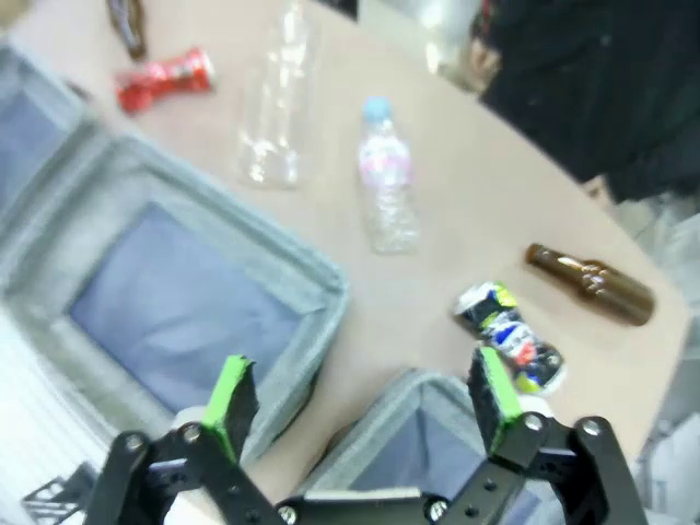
The span of the plastic bottle at [385, 155] from edge to edge is 56 mm.
